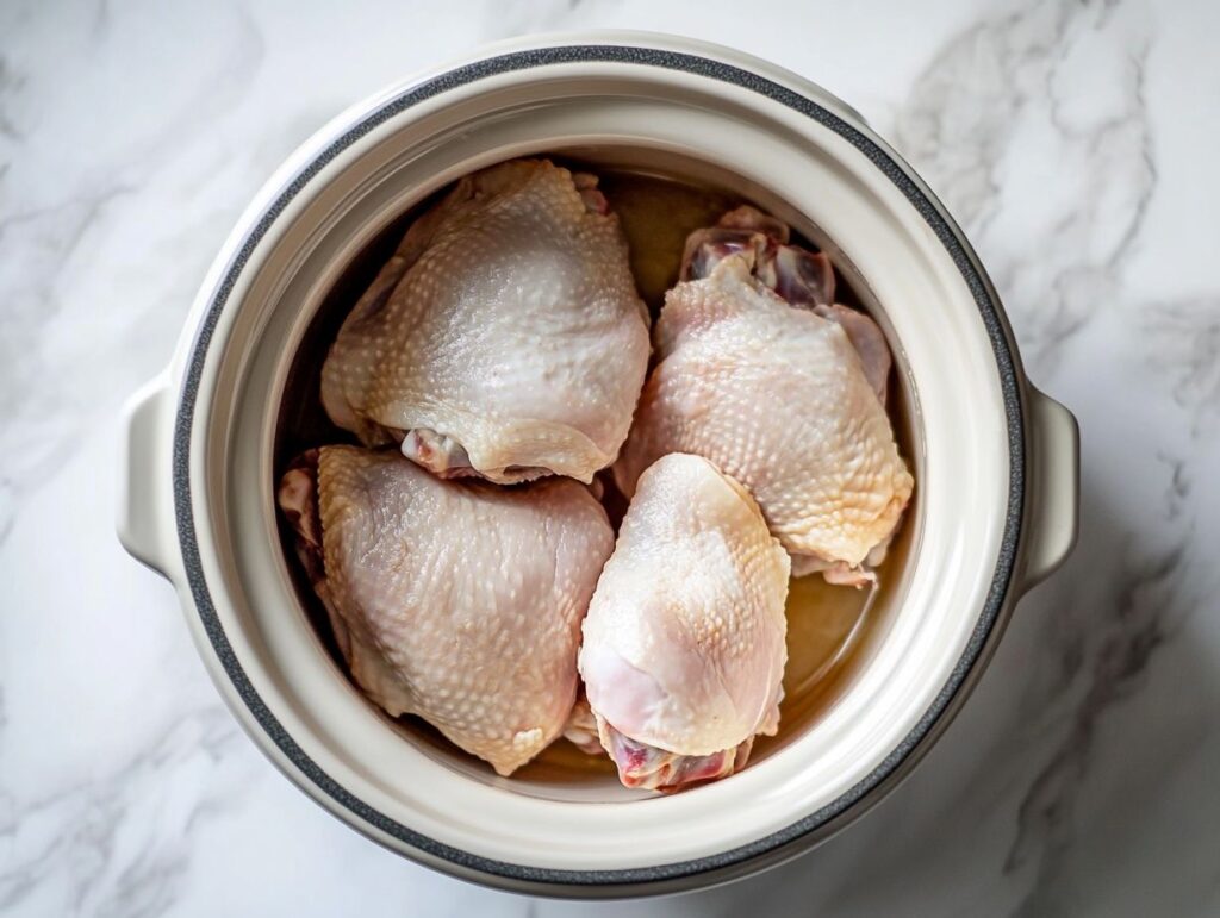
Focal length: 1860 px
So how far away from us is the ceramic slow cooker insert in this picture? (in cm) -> Roughly 60.4 cm
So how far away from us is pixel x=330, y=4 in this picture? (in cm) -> Roughly 70.4 cm
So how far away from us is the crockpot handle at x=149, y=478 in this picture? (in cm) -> Roughly 59.0 cm
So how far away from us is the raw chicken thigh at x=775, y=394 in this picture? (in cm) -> Roughly 64.9 cm
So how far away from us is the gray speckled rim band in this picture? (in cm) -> Roughly 58.3 cm
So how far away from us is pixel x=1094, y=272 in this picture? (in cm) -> Roughly 70.9 cm
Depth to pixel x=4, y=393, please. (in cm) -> Roughly 71.5 cm
